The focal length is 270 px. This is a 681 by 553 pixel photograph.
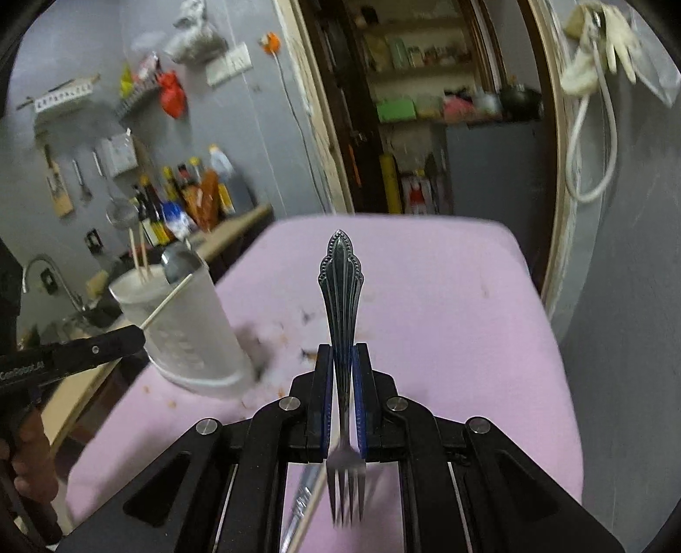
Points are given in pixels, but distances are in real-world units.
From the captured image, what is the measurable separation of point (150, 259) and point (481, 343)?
2.587 feet

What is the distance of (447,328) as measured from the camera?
0.251 meters

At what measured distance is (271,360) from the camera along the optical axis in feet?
0.904

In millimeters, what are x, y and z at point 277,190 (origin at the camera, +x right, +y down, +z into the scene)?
(-201, -278, 822)

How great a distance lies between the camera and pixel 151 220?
29.74 inches

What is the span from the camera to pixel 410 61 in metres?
1.363

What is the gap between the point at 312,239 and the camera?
48.5 centimetres

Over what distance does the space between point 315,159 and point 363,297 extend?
0.563m

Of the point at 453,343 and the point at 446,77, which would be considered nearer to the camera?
the point at 453,343

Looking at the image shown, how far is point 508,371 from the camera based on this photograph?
0.616 feet

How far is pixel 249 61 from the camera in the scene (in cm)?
56.9

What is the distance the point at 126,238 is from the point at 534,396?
119.7cm

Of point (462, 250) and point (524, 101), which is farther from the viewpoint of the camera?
point (524, 101)

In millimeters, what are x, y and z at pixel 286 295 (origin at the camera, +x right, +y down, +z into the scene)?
(-75, 26, 368)

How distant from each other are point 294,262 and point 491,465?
0.410m

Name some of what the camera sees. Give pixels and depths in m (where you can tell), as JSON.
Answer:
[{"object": "caddy", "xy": [188, 327], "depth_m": 0.204}, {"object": "doorway", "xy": [428, 123]}, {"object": "silver fork", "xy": [341, 288], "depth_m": 0.112}, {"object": "chopstick", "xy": [310, 512], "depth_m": 0.135}]

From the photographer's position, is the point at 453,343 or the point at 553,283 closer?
the point at 453,343

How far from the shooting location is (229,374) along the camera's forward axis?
236mm
